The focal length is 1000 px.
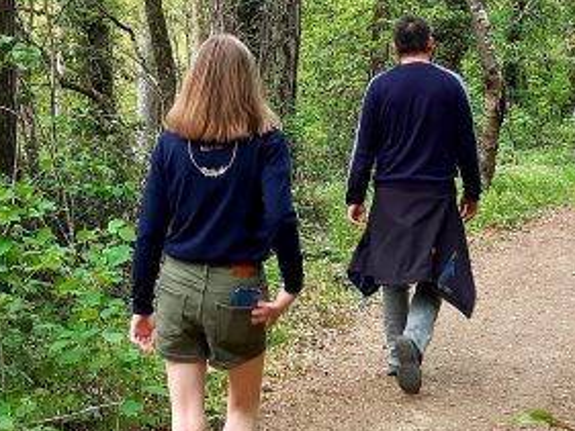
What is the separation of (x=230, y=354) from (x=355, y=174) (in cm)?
245

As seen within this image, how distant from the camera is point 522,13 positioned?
67.8ft

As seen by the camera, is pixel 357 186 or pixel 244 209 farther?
pixel 357 186

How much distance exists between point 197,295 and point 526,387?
10.9 feet

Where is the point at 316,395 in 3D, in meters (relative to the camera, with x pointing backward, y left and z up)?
(-6.55, -0.19, -1.18)

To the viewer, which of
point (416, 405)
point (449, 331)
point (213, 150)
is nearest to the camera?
point (213, 150)

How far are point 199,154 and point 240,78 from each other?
348 millimetres

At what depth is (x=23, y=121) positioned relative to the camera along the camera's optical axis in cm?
776

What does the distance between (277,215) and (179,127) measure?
1.75 ft

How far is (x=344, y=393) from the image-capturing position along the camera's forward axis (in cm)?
655

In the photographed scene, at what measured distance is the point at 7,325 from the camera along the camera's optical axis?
220 inches

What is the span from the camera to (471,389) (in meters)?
6.50

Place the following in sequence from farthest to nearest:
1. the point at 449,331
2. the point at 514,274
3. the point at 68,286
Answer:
the point at 514,274, the point at 449,331, the point at 68,286

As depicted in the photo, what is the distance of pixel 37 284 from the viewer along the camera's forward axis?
537cm

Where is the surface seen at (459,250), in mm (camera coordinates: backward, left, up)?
(-6214, -1080, -218)

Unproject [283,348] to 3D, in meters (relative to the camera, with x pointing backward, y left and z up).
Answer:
(-7.55, 0.02, -1.01)

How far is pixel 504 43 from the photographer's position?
21.1 meters

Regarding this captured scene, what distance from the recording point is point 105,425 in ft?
19.0

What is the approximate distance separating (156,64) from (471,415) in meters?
4.77

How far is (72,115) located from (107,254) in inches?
133

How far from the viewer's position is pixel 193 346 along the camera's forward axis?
412 centimetres

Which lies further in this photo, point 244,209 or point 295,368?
point 295,368

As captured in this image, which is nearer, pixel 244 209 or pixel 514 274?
pixel 244 209
